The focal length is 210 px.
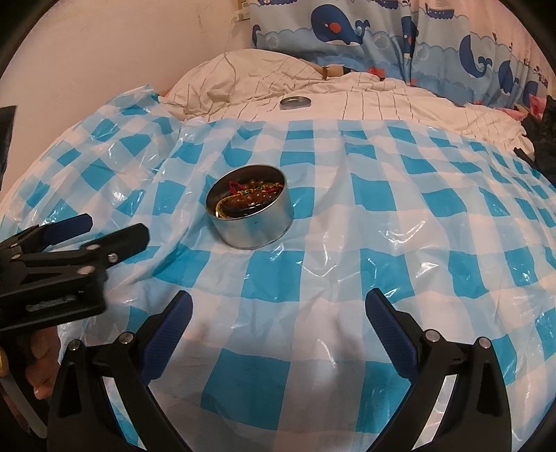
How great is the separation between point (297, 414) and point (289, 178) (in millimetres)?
265

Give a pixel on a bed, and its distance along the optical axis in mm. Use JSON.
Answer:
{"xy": [381, 101], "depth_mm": 521}

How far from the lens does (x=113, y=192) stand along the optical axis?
287 millimetres

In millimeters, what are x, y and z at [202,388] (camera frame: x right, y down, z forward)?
(-55, 111, 116)

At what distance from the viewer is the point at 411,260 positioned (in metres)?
0.177

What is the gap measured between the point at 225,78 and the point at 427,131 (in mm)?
677

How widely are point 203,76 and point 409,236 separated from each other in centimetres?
79.3

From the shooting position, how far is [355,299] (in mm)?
159

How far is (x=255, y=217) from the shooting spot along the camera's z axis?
7.75 inches

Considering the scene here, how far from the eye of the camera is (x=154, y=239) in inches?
9.64

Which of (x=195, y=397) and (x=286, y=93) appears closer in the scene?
(x=195, y=397)

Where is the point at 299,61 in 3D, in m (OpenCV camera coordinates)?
(0.090, -0.764, 0.720)

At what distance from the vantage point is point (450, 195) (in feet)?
0.700

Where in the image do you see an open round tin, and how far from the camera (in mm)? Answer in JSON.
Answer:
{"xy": [250, 225], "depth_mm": 203}

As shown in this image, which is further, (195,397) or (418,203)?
(418,203)

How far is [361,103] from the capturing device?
0.531m

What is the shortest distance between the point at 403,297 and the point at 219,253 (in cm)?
18.8

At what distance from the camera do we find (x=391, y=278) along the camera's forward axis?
17.1 centimetres

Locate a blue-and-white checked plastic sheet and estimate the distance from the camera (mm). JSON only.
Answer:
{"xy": [347, 216], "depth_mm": 205}
